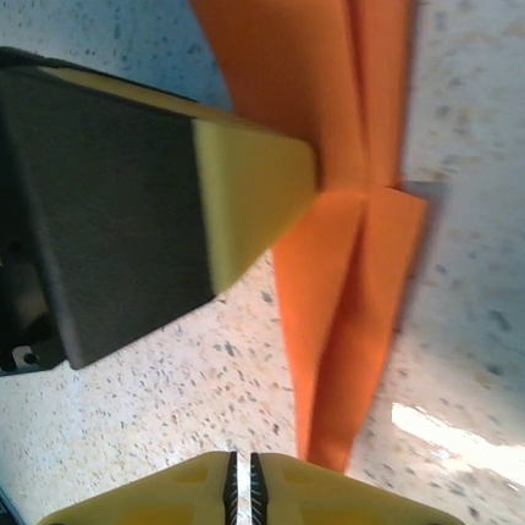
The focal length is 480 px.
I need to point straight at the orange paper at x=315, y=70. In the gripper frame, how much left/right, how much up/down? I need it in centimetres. Move 1.7 cm right and 7.1 cm up.
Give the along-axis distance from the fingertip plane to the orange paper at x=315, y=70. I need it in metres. 0.055 m or so.
